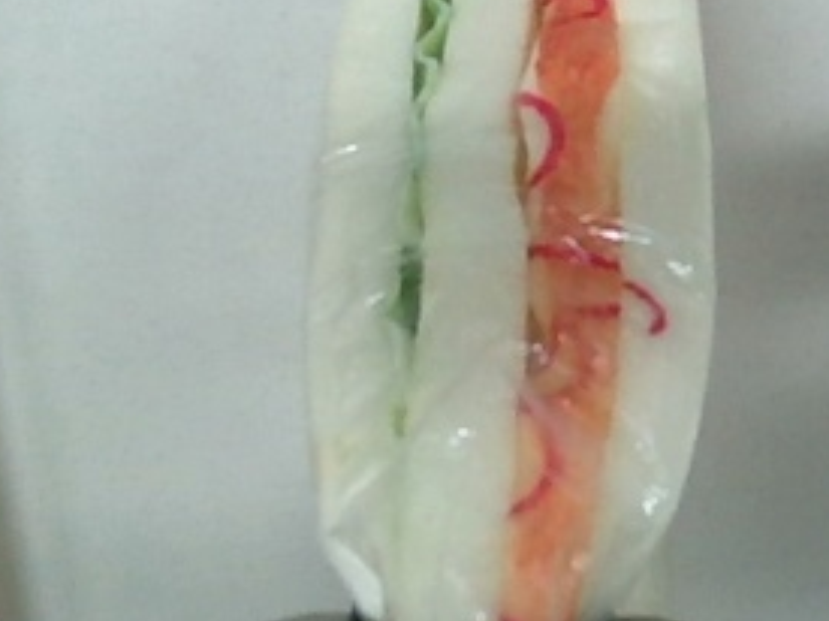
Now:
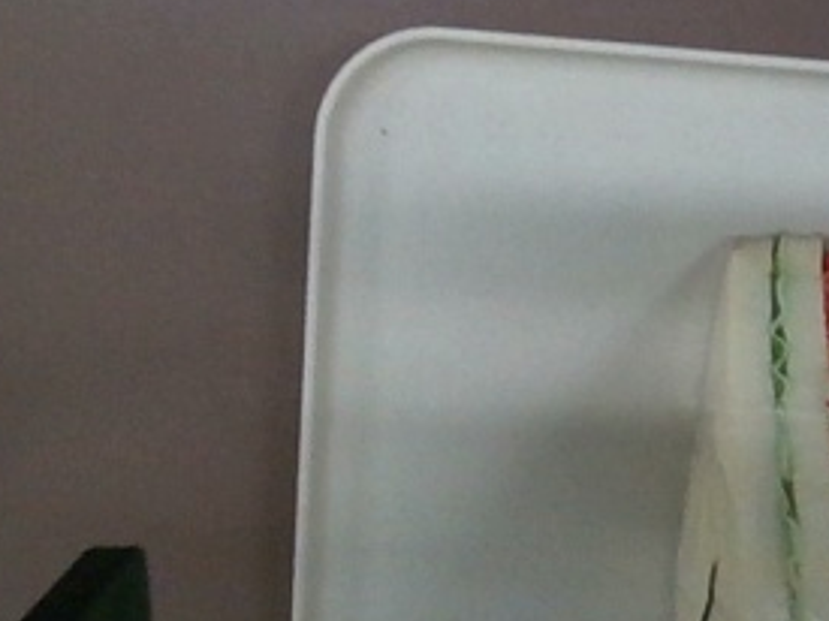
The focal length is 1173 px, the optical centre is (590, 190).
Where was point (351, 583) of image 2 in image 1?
[46, 458]
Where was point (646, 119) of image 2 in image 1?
out of view
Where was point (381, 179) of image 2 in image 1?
out of view
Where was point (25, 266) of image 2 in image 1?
out of view
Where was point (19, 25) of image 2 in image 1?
out of view
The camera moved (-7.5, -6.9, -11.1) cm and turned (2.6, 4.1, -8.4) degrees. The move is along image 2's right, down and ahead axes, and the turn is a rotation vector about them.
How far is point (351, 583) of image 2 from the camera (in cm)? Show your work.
Match in image 1: (46, 458)
Lens distortion: small
Without the rotation = (46, 458) rotated by (-2.6, -4.1, 8.4) degrees = (-105, 433)
Parallax in x = -105 - 351 = -456 px
Pixels from centre = -105 - 590 = -695 px
Depth = (focal length × move right - pixels from centre × move ahead) / parallax = (1173 × (-7.5) - (-695) × (-11.1)) / (-456) = (-8797.5 - 7714.5) / (-456) = -16512 / (-456) = 36.2 cm
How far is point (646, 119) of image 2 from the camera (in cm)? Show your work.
Match in image 1: out of view, so can't triangulate
Depth by eye ≈ 33.9 cm
